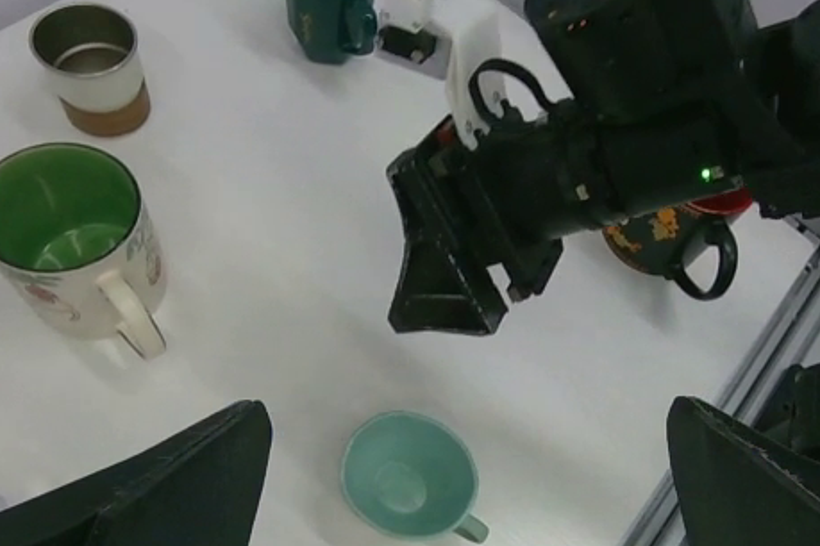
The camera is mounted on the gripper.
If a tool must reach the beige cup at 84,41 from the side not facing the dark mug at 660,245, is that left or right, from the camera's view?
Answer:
left
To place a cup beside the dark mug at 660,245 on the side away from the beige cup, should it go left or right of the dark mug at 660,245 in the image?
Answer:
right
